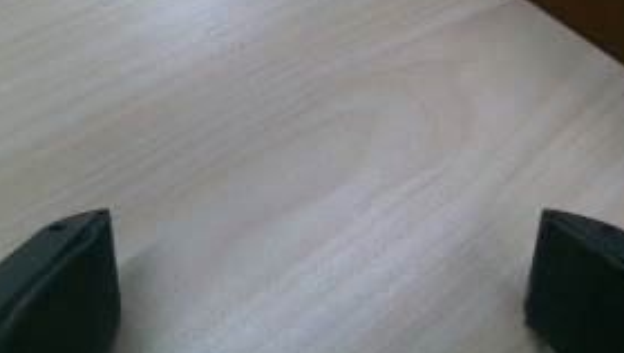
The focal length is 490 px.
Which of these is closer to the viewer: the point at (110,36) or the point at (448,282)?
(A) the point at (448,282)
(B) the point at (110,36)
A
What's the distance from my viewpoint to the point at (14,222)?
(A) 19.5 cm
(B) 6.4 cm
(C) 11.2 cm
C
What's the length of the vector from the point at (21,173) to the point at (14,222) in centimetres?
1.3 cm.
